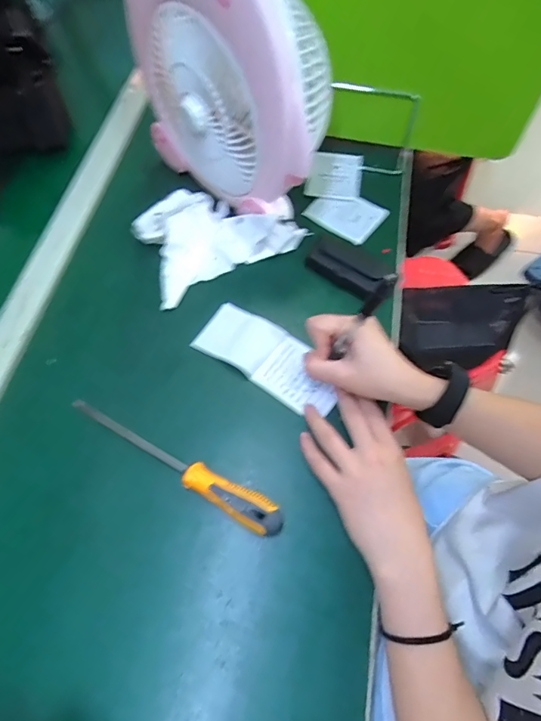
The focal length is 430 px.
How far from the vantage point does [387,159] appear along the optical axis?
575 mm

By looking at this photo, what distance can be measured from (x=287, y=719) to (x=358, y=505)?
0.170 metres

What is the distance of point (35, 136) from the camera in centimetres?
57.4

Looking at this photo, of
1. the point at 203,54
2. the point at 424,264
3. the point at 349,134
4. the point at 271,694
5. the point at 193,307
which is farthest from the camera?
the point at 424,264

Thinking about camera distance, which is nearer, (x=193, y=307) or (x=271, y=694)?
(x=271, y=694)

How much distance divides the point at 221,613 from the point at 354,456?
0.565 feet

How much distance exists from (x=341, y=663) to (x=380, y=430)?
0.192 meters

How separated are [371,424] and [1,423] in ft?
1.186

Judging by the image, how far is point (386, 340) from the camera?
40.1 centimetres

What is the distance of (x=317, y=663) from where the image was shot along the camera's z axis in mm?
348

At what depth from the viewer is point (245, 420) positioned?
435 mm

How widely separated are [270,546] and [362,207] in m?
0.410

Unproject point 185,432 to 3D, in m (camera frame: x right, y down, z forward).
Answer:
(-0.085, 0.072, 0.434)

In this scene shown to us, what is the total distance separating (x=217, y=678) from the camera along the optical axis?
1.120 feet

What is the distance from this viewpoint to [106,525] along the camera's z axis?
1.281 feet

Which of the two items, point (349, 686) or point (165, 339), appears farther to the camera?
point (165, 339)

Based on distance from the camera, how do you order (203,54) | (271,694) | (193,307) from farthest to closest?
1. (193,307)
2. (203,54)
3. (271,694)

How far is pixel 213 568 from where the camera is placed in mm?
371

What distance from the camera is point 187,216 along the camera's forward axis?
511 millimetres

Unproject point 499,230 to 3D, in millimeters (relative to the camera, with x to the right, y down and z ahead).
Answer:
(608, -343, 1143)

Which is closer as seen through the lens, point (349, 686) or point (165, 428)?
point (349, 686)

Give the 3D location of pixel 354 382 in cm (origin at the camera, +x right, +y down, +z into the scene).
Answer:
(7.9, 2.1, 40.3)

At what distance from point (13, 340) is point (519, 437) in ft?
1.732
